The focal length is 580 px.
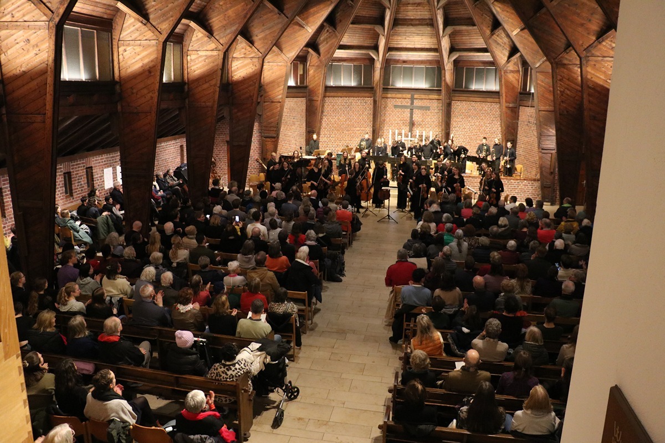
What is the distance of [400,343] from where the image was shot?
347 inches

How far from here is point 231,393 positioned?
596 centimetres

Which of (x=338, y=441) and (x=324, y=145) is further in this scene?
(x=324, y=145)

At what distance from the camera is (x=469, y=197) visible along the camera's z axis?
1352cm

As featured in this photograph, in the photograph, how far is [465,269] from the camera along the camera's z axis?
29.3 feet

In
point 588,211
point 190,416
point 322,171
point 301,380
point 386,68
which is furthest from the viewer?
point 386,68

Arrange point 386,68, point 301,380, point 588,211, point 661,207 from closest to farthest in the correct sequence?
point 661,207 → point 301,380 → point 588,211 → point 386,68

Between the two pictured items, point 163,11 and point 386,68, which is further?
point 386,68

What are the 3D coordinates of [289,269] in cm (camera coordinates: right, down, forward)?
(-66, 74, 893)

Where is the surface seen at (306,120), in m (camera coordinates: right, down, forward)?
(-1.13, -4.30, 24.89)

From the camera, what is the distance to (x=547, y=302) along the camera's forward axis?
8.28 m

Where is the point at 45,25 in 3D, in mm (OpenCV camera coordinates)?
(-4211, -2876, 8547)

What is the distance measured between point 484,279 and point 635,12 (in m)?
6.13

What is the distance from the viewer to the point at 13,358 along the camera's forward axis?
1.64m

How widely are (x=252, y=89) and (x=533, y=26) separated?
793cm

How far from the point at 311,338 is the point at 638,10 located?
24.3 ft

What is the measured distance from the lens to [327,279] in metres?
11.5

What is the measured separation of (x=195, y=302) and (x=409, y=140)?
1905cm

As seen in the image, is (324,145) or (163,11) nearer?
(163,11)

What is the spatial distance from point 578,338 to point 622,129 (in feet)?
3.30

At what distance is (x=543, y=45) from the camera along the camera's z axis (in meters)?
14.3

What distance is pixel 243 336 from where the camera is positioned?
6.96 m

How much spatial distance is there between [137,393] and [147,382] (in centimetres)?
91
